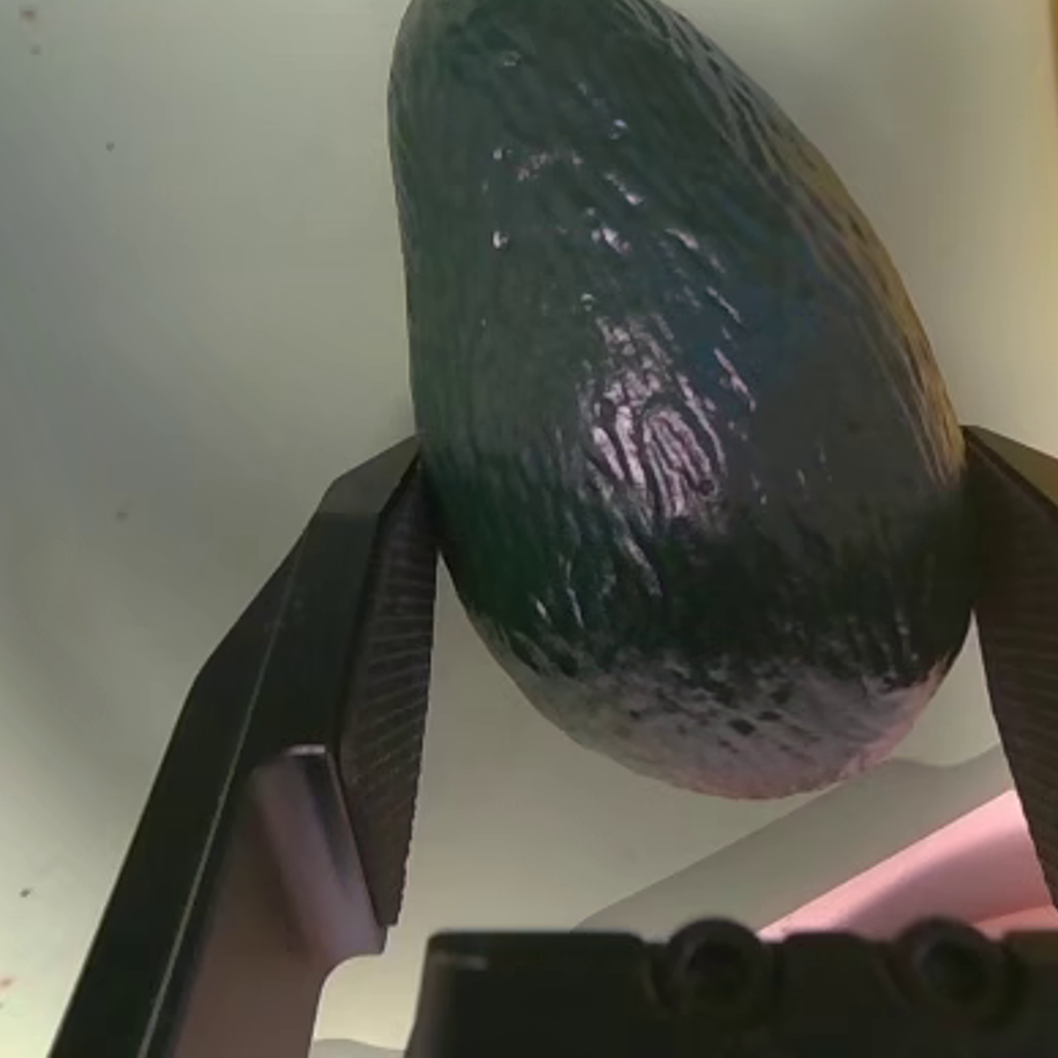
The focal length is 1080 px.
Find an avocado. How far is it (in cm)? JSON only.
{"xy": [688, 429], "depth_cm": 9.5}
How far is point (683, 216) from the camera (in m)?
0.097
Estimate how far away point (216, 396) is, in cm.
12.8
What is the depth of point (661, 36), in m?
0.105
